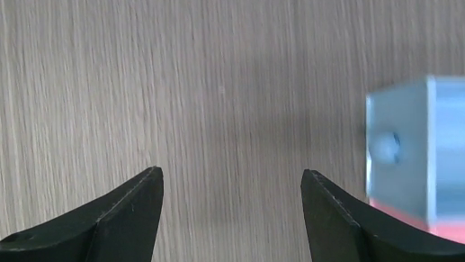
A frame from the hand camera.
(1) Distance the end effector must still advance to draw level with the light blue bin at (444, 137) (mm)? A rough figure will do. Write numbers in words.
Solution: Seventy-eight millimetres
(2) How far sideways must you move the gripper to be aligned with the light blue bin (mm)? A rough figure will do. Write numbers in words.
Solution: Right one hundred fifty-one millimetres
